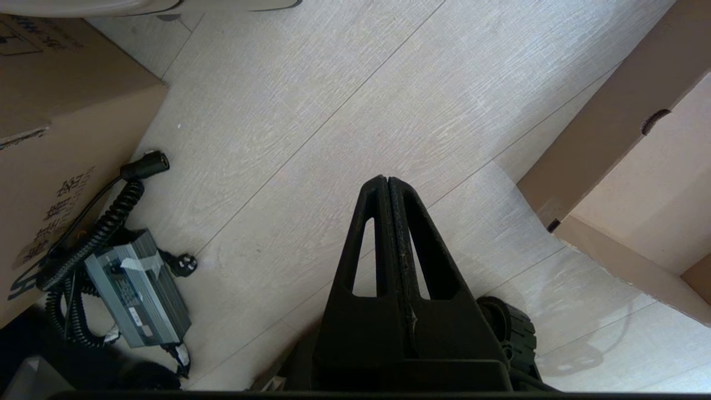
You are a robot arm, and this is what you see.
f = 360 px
what depth is the printed carton at pixel (55, 138) at
Report lengths in centimetres. Answer: It's roughly 35.7 cm from the lens.
what depth is the point at (59, 179) at
Report lengths in centimetres. Answer: It's roughly 42.4 cm from the lens.
what depth is the point at (327, 242) at
Report lengths in centimetres. Answer: It's roughly 62.1 cm from the lens.
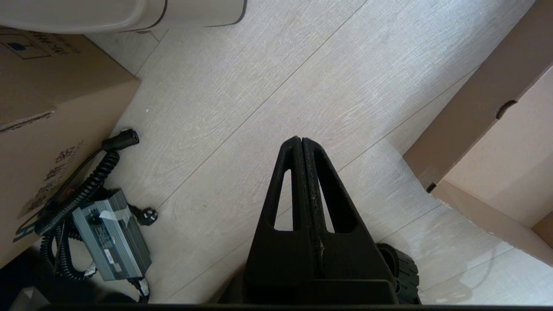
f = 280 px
what depth is the point at (178, 217) at
Report lengths in centimetres. Answer: It's roughly 67.4 cm from the lens.
what depth is the printed carton at pixel (43, 108) at
Report lengths in centimetres. Answer: It's roughly 33.5 cm from the lens.
what depth is the point at (100, 15) at
Report lengths in centimetres. Answer: It's roughly 19.4 cm from the lens.
